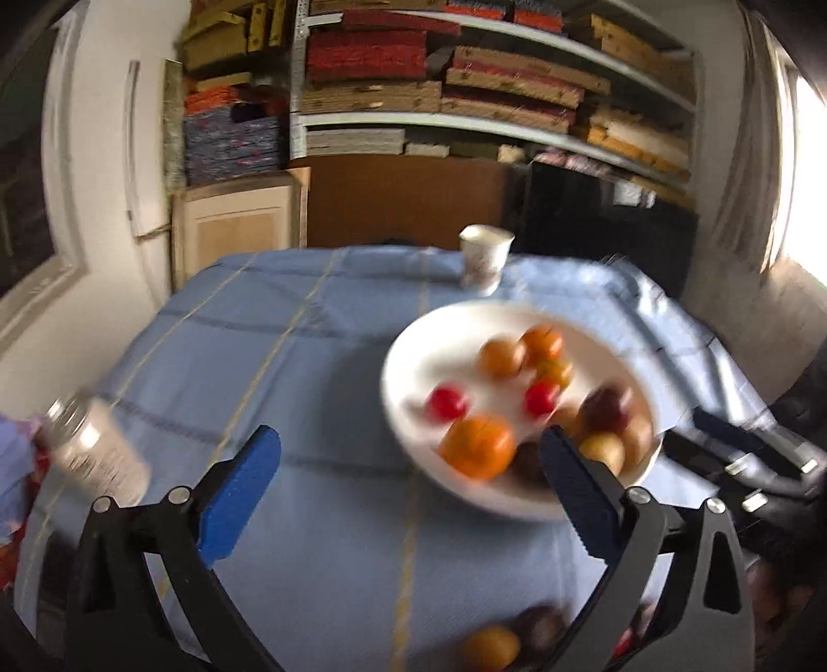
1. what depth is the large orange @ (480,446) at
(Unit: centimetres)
About 18.5 cm
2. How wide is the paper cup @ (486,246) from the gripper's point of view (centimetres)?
About 6.3 cm
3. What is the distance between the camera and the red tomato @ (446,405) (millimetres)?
About 235 mm
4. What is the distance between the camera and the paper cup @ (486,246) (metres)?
About 0.409 m
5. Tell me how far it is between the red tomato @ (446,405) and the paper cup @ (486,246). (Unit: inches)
About 10.2 in
